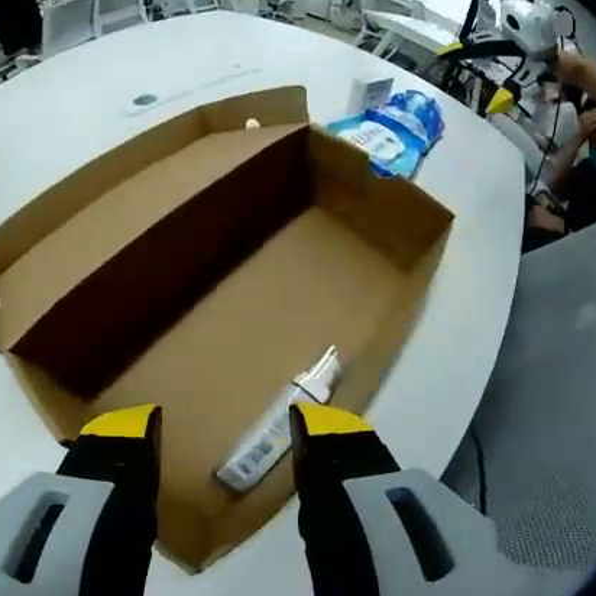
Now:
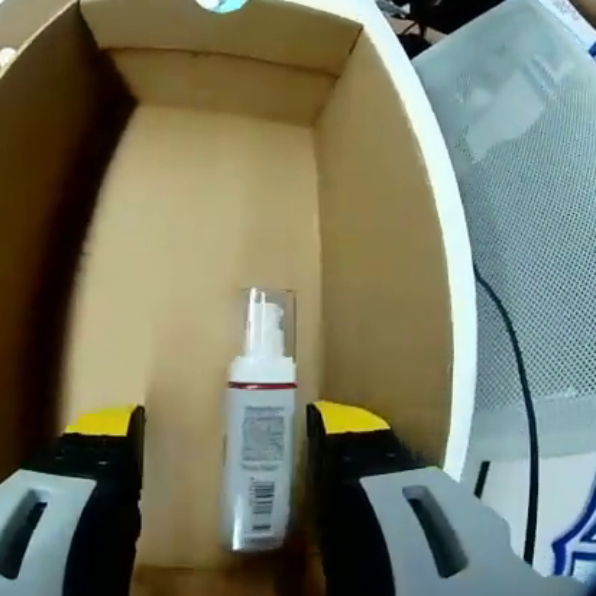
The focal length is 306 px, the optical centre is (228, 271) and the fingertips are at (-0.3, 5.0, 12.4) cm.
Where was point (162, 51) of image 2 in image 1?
[341, 181]
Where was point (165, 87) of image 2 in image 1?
[334, 202]
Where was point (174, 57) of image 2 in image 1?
[346, 188]
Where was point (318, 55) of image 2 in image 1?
[423, 228]
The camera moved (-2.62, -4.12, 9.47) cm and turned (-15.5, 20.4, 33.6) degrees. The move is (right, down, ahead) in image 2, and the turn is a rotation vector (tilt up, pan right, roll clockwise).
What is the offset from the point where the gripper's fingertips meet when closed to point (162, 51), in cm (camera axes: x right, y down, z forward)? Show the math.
Match in image 1: (341, 181)
Lens distortion: too large to triangulate
Estimated depth ≈ 13.5 cm
Right of the camera ≈ -3.6 cm
Down from the camera ≈ -12.2 cm
From the fingertips = (right, down, depth) - fingertips = (-3.6, -12.2, 13.5) - (-0.3, 5.0, 12.4) = (-3.3, -17.2, 1.1) cm
Between the fingers? no
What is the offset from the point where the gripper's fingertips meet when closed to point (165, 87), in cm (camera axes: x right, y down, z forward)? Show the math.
Match in image 1: (334, 202)
Lens distortion: too large to triangulate
Estimated depth ≈ 16.3 cm
Right of the camera ≈ -3.9 cm
Down from the camera ≈ -11.5 cm
From the fingertips = (right, down, depth) - fingertips = (-3.9, -11.5, 16.3) - (-0.3, 5.0, 12.4) = (-3.6, -16.5, 3.9) cm
Between the fingers? no
